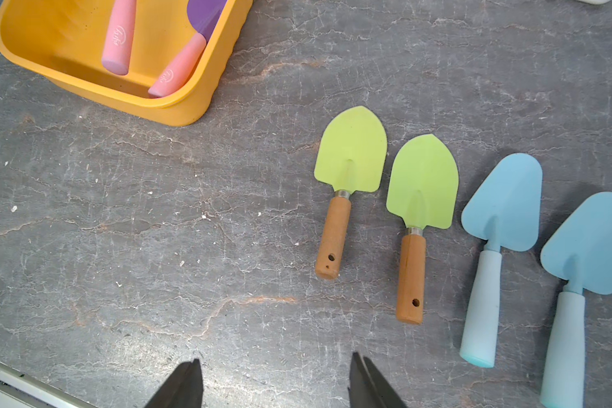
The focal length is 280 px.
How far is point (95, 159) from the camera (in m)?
0.341
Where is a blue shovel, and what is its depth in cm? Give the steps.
Location: (501, 209)
Edge pixels: (489, 367), (504, 157)
Span in the image = √((504 − 489)² + (367 − 157)²) = 211 px
Real span ≈ 19.3 cm
Distance = focal length × real span / span in the image = 280 × 19.3 / 211 = 25.6 cm
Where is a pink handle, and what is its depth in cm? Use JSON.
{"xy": [176, 73], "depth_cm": 31.5}
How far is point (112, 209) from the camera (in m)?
0.329
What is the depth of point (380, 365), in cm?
27.9
